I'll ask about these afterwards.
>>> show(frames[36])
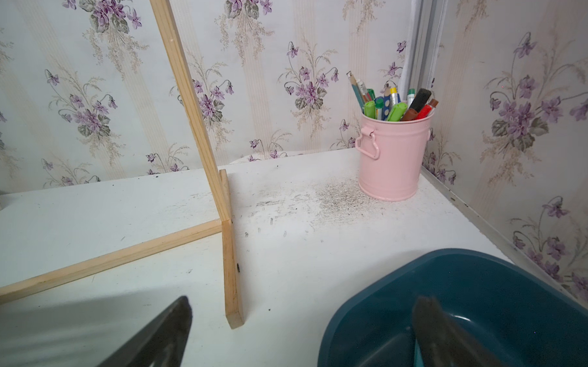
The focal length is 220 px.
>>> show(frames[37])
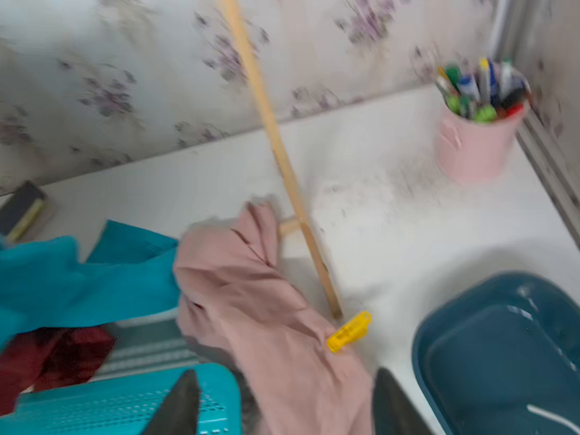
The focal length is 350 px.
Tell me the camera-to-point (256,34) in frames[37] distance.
21.1 inches.
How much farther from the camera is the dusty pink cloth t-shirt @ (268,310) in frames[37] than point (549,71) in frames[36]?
6.7 inches.
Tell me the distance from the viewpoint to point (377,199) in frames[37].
20.0 inches.
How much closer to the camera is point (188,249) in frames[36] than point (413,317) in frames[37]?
5.3 inches.
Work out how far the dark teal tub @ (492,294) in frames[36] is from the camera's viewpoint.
6.6 inches.
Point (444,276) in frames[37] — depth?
17.4 inches.
